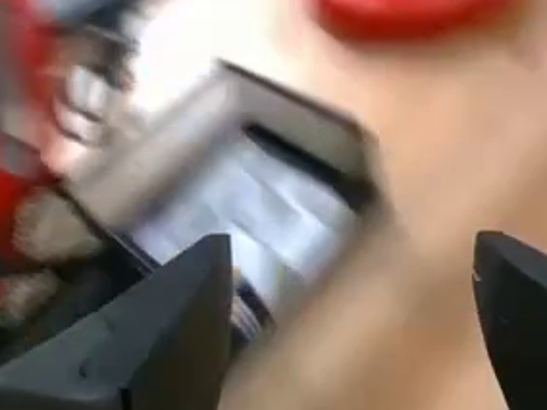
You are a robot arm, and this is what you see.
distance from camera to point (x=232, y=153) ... 0.325 m
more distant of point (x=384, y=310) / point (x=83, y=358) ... point (x=384, y=310)
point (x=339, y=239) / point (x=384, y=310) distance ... 0.037 m
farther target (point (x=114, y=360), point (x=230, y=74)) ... point (x=230, y=74)
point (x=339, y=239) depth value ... 0.283 m
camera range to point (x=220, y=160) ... 0.324 m
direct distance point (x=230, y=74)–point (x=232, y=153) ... 0.041 m
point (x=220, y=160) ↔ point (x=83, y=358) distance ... 0.260 m
